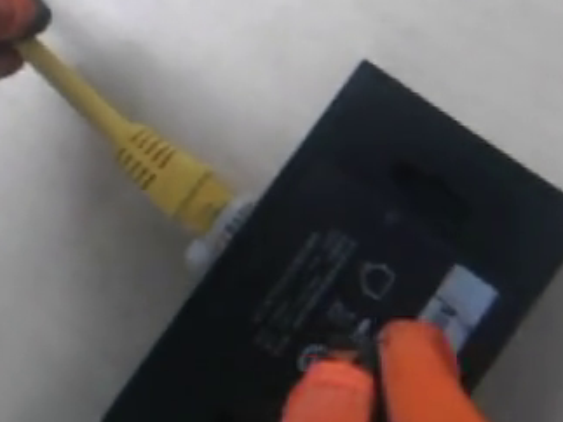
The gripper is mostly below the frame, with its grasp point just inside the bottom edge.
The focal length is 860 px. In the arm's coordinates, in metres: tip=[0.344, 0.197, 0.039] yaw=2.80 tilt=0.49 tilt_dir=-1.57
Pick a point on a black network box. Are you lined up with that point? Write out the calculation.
Black network box: pixel (408, 196)
Going straight down, the gripper lands at: (422, 366)
Error right in the image ≈ 0.000 m
Error up in the image ≈ 0.032 m
Image right, in the arm's axes = (cos(yaw), sin(yaw)) = (cos(2.80), sin(2.80)) = (-0.942, 0.335)
Image up, in the arm's axes = (-sin(yaw), cos(yaw)) = (-0.335, -0.942)
Move = error right · image right + error up · image up = 0.000 · (-0.942, 0.335) + 0.032 · (-0.335, -0.942) = (-0.011, -0.030) m
Goal = tip + move = (0.344, 0.197) + (-0.011, -0.030) = (0.333, 0.167) m
Distance to move = √((-0.011)² + (-0.030)²) = 0.032 m
Lined up (within 0.02 m)? 0.032 ≥ 0.02, so no
